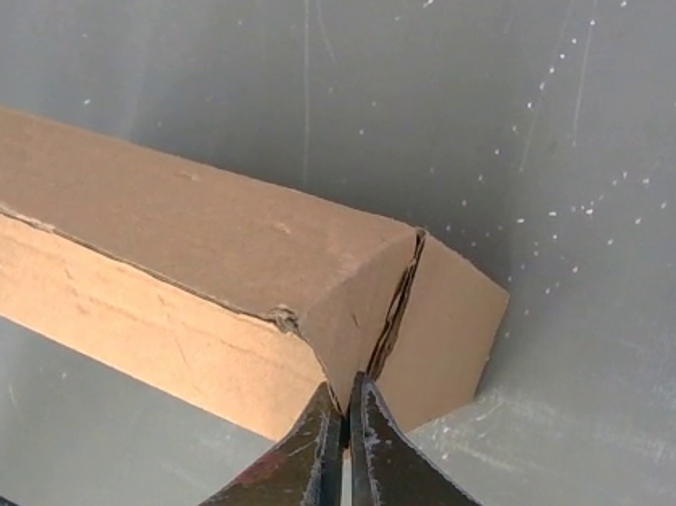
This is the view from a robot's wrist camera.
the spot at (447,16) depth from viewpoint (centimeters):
34.5
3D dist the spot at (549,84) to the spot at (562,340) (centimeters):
12.9
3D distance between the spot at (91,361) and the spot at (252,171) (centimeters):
17.0
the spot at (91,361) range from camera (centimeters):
42.2
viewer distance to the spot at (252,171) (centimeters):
38.5
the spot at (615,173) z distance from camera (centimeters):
30.4
